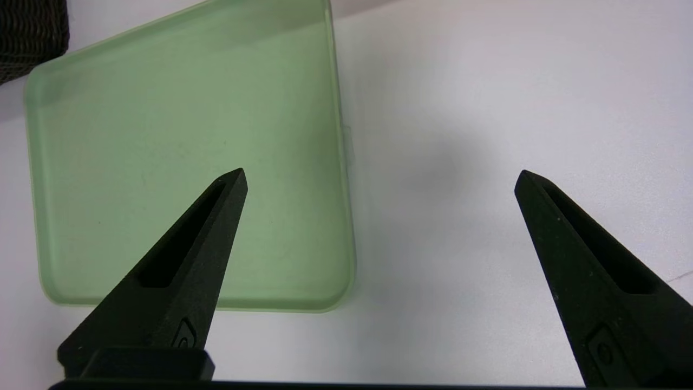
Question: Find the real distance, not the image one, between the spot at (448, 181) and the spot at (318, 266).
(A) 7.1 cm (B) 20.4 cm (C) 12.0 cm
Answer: C

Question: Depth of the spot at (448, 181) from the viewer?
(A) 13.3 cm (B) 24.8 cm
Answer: B

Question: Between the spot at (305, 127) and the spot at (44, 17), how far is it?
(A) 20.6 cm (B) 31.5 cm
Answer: B

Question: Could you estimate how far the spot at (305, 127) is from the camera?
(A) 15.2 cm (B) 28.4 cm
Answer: B

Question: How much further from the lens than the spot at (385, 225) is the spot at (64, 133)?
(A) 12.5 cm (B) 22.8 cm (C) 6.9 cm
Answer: A

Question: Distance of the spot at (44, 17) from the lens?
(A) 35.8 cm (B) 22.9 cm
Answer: A

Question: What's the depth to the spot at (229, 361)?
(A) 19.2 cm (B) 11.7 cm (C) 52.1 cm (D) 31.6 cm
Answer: D

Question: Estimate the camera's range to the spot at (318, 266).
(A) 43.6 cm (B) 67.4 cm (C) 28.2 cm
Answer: C

